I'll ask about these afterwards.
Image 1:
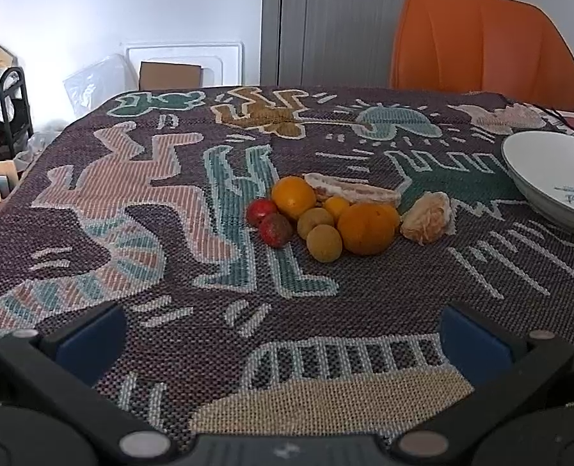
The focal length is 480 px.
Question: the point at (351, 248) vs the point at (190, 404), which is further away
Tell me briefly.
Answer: My answer is the point at (351, 248).

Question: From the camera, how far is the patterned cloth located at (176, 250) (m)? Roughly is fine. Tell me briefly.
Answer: It's roughly 0.3 m from the lens.

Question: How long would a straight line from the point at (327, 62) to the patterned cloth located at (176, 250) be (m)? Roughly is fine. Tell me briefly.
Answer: Somewhere around 1.6 m.

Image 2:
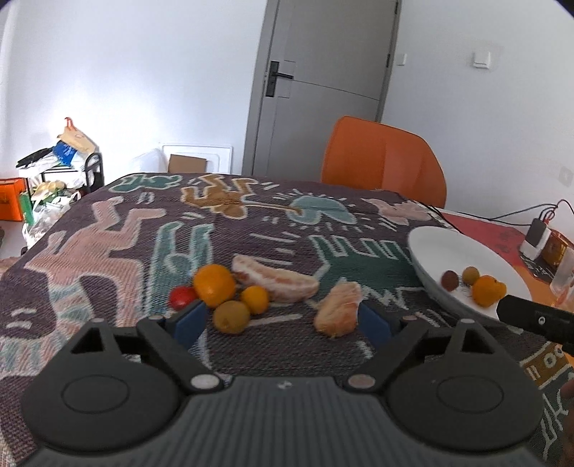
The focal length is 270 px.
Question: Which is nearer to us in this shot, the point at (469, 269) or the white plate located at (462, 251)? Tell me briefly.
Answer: The point at (469, 269), it seems.

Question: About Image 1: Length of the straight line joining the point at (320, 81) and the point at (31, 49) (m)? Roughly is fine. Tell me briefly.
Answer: Estimated: 1.2 m.

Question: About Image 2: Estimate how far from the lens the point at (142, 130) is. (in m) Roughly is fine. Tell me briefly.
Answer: About 1.4 m from the camera.

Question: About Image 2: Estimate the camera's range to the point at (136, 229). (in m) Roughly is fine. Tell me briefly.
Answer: I'd estimate 0.3 m.

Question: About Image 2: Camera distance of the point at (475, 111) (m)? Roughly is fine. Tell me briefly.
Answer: Approximately 0.8 m.

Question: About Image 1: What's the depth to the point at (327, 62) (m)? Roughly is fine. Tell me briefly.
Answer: The depth is 1.8 m.

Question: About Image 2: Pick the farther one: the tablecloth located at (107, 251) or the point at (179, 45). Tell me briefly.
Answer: The point at (179, 45) is deeper.

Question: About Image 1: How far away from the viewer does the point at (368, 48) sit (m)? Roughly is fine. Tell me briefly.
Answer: 1.8 m, roughly.

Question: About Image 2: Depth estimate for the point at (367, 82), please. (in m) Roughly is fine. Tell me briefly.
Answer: It's about 1.5 m away.

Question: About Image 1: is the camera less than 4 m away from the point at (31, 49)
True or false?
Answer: true

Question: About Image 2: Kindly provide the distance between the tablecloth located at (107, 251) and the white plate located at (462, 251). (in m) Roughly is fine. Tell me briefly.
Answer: That's roughly 0.5 m.

